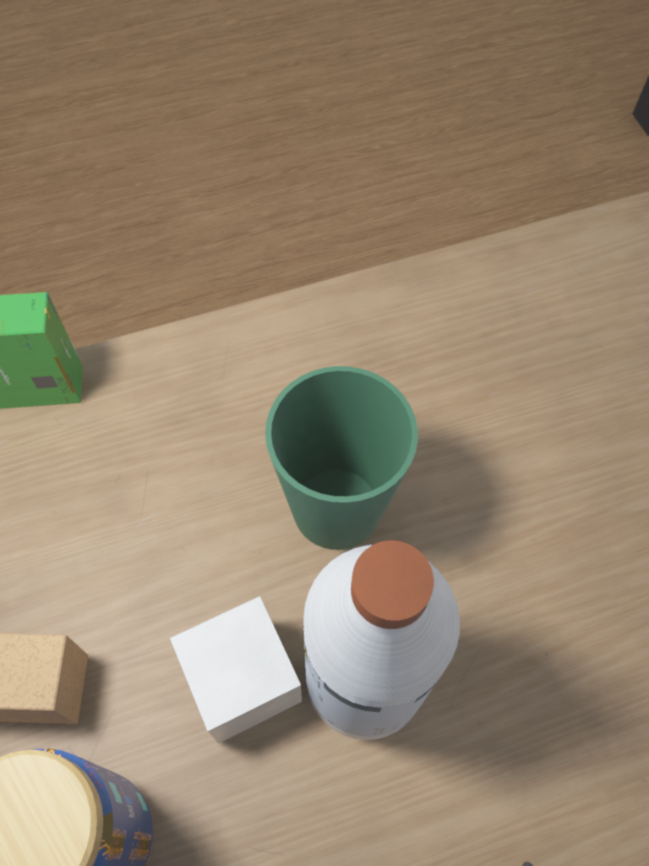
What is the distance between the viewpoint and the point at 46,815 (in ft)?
1.077

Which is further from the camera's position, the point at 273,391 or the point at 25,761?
the point at 273,391

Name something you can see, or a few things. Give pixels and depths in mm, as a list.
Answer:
- bottle (377, 638): 322 mm

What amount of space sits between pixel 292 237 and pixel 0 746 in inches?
52.98

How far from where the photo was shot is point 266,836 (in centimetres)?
43.5

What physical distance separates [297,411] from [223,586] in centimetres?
11.8

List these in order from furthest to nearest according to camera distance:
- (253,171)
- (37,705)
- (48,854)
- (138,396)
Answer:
(253,171) > (138,396) > (37,705) > (48,854)

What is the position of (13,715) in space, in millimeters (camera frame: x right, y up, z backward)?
(-161, -145, -434)

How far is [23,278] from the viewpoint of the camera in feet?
5.316

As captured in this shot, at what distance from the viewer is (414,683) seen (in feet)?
1.114

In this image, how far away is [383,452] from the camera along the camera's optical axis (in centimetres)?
48.0

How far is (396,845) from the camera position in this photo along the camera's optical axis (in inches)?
17.07

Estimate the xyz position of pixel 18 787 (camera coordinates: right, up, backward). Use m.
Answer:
(-0.121, -0.140, -0.333)

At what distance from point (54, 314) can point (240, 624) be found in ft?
0.705

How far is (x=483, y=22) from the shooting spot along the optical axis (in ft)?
6.453

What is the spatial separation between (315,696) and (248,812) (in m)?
0.077

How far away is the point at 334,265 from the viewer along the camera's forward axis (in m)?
1.642

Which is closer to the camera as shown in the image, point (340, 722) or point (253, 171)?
point (340, 722)
